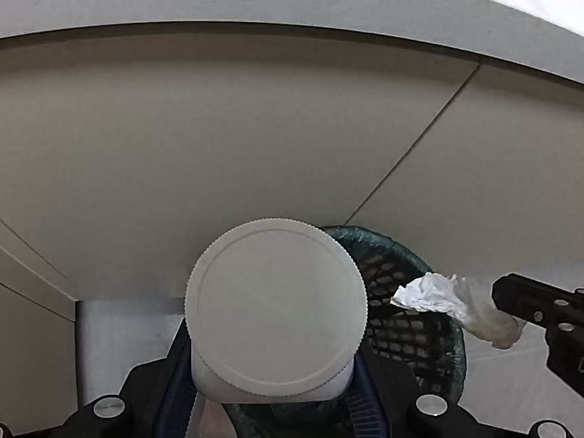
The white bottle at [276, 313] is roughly 36 millimetres across.
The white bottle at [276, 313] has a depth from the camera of 80 millimetres.
